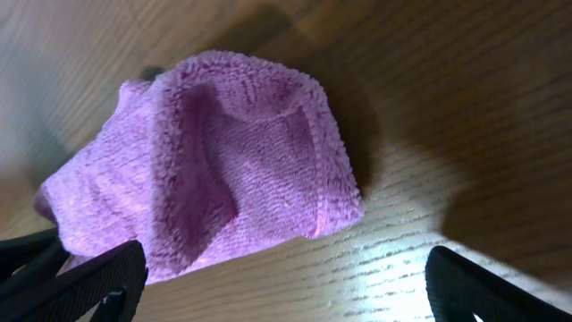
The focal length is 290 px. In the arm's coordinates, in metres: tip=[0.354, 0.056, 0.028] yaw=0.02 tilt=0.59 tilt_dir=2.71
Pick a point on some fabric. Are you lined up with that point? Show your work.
Fabric: pixel (209, 175)
Spot straight below the gripper: (313, 239)
Error right in the image ≈ -0.048 m
Error up in the image ≈ 0.021 m
Image right, in the arm's axes = (cos(yaw), sin(yaw)) = (cos(0.02), sin(0.02)) = (1.000, 0.020)
Image up, in the arm's axes = (-sin(yaw), cos(yaw)) = (-0.020, 1.000)
Move = error right × image right + error up × image up = -0.048 × (1.000, 0.020) + 0.021 × (-0.020, 1.000) = (-0.048, 0.020) m
New position = tip + move = (0.354, 0.056) + (-0.048, 0.020) = (0.306, 0.076) m
Length of the move = √((-0.048)² + 0.020²) = 0.052 m
Lined up (within 0.02 m)? 0.052 ≥ 0.02, so no
